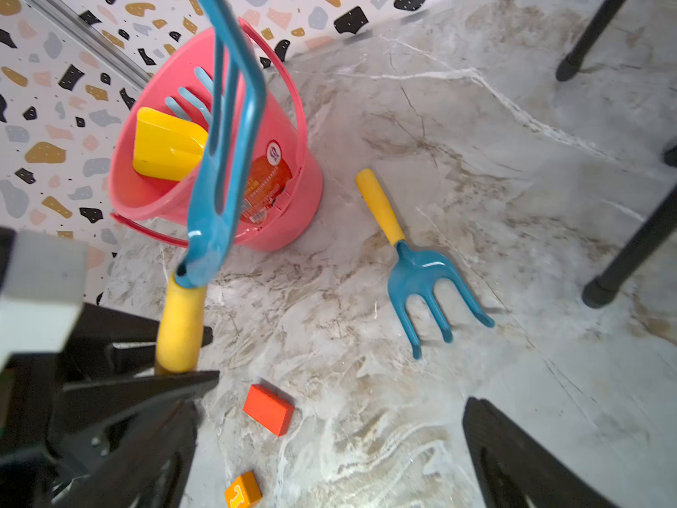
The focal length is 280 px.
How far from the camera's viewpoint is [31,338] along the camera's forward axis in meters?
0.097

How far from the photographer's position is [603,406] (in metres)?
0.212

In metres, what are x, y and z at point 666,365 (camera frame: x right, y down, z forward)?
(0.229, 0.073, 0.204)

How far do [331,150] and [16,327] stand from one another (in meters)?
0.374

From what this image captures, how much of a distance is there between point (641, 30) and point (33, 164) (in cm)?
92.2

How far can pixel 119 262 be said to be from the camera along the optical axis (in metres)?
0.608

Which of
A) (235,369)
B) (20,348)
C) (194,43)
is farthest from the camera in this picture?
(235,369)

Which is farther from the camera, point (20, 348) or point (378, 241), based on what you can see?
point (378, 241)

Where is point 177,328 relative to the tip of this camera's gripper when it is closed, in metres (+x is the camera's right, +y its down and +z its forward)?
(-0.085, -0.013, 0.055)

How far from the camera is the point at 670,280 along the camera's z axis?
216 mm

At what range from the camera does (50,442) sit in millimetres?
118

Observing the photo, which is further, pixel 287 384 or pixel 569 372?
pixel 287 384

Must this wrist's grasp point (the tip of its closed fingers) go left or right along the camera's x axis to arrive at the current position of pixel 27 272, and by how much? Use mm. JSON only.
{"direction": "left", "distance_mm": 101}

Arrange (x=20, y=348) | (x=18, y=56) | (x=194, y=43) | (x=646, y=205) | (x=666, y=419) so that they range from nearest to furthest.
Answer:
(x=20, y=348) < (x=666, y=419) < (x=646, y=205) < (x=194, y=43) < (x=18, y=56)

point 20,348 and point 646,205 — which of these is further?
point 646,205

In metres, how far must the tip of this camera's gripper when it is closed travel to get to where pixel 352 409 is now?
0.221

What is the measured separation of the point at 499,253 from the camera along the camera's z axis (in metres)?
0.273

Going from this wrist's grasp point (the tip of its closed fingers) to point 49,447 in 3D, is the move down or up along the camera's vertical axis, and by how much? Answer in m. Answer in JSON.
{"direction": "down", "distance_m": 0.026}

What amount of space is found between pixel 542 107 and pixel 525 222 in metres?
0.119

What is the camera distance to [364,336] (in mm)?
309

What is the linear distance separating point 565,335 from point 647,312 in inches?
2.12

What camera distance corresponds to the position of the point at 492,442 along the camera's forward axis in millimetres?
83

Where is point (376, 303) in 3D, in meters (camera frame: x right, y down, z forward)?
(0.041, 0.050, 0.314)

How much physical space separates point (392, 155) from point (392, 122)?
0.048 meters

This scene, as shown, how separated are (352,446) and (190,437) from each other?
0.235m

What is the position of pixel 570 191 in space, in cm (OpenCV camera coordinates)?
(21.0, -5.2, 26.1)

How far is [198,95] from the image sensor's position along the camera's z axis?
35.9 centimetres
